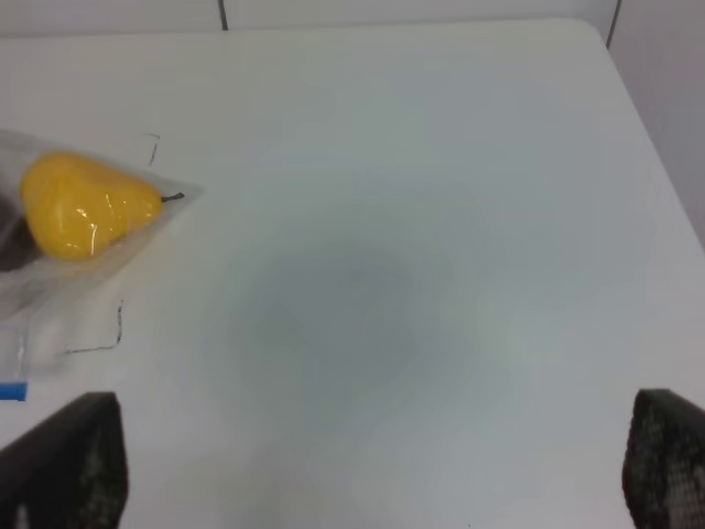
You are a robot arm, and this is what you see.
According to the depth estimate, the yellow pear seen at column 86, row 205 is 46.9 centimeters from the camera.
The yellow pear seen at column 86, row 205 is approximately 7.6 centimeters in width.
